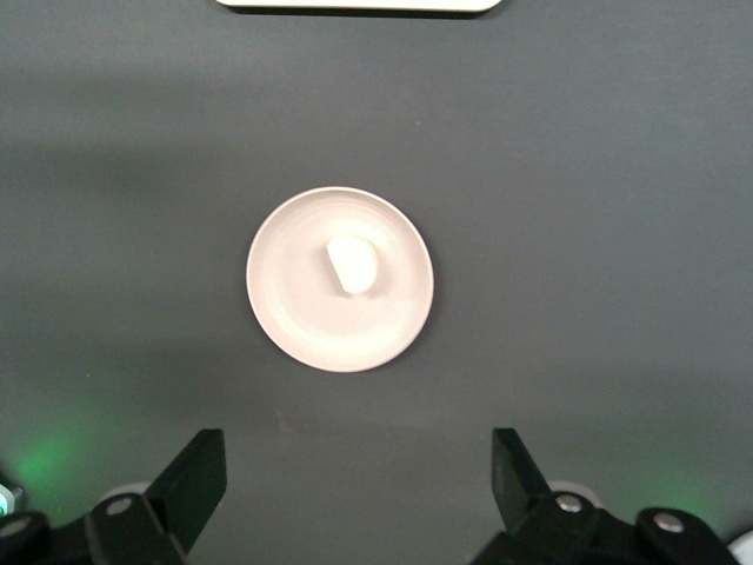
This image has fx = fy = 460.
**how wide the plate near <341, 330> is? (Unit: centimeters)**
Around 20.0 centimeters

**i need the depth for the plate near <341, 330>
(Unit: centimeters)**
Around 50.6 centimeters

